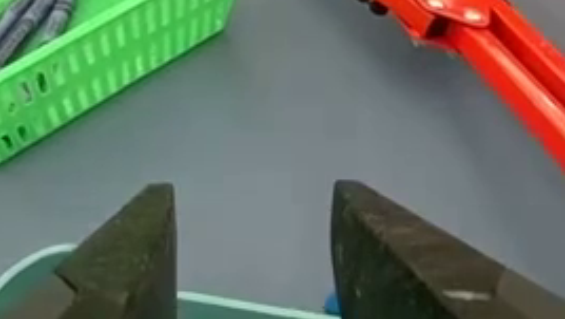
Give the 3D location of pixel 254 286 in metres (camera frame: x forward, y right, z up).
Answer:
(0.246, -0.011, -0.044)

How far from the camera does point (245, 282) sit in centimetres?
24.7

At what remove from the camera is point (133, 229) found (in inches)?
3.36

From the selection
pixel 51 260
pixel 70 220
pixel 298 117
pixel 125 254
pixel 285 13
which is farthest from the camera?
pixel 285 13

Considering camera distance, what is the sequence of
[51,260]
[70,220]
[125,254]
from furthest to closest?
[70,220] > [51,260] > [125,254]

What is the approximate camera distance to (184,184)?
0.267m

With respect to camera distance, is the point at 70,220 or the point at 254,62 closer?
the point at 70,220

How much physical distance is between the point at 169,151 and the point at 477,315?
216 millimetres

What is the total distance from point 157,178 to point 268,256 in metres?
0.054

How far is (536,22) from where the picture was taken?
1.041 ft

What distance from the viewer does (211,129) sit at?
281 millimetres

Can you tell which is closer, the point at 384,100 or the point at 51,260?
the point at 51,260

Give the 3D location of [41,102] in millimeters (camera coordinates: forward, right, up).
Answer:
(253, -93, 22)

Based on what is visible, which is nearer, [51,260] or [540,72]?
[51,260]

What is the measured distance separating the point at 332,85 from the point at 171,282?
21.1 cm

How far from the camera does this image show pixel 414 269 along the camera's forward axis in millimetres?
79

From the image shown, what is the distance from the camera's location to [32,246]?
0.819 ft

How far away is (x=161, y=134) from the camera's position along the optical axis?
0.279 metres

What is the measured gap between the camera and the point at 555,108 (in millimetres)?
240

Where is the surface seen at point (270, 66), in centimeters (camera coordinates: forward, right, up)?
(30.1, -0.6, 4.1)

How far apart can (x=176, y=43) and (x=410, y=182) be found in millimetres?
112

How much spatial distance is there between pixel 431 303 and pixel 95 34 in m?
0.194

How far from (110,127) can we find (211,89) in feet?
0.151
